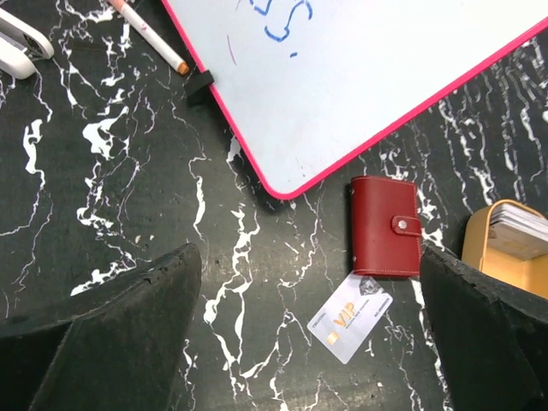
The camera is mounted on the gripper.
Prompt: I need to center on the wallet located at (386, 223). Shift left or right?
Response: right

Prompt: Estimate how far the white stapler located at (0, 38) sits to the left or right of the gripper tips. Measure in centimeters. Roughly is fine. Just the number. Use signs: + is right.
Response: -27

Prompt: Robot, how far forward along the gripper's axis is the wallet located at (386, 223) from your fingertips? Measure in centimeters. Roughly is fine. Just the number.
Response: 15

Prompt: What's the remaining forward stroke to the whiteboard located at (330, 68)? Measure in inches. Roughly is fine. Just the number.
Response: 8

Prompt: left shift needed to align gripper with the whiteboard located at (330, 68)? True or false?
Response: False.

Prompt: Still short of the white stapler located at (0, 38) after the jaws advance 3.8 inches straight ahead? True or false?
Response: True.

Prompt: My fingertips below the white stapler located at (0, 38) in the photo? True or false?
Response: True.

